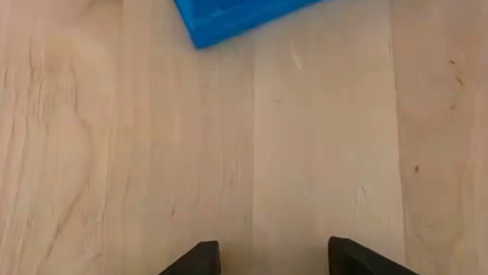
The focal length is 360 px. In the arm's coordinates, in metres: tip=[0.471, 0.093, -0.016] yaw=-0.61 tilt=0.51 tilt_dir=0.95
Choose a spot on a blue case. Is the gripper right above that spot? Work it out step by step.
Blue case: pixel (222, 10)
Going straight down, the gripper lands at: (271, 247)
Offset right in the picture ≈ -0.015 m
Offset up in the picture ≈ 0.070 m
Picture right, in the arm's axes = (cos(yaw), sin(yaw)) = (cos(-0.61), sin(-0.61)) = (0.820, -0.573)
Picture up, in the arm's axes = (-sin(yaw), cos(yaw)) = (0.573, 0.820)
Move = offset right * picture right + offset up * picture up = -0.015 * (0.820, -0.573) + 0.070 * (0.573, 0.820) = (0.028, 0.066) m
Goal = tip + move = (0.471, 0.093) + (0.028, 0.066) = (0.499, 0.159) m
Distance to move = sqrt(0.028^2 + 0.066^2) = 0.072 m
Lined up (within 0.02 m)? 0.072 >= 0.02, so no
